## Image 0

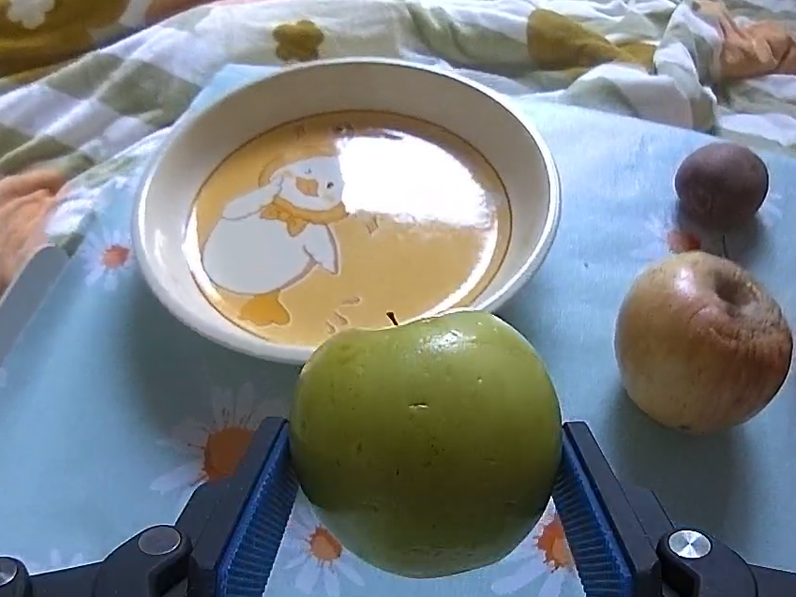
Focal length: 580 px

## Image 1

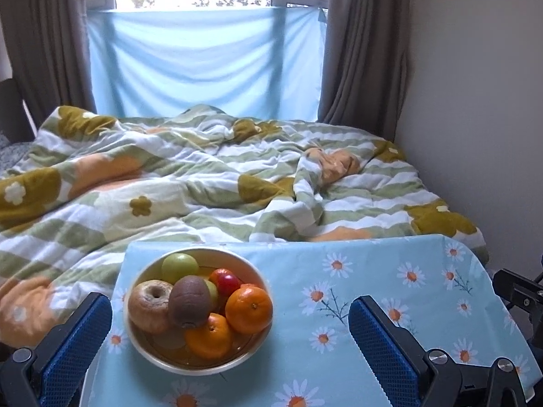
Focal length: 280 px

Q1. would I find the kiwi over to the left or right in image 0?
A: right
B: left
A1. A

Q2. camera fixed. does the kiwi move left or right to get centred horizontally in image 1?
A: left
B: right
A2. B

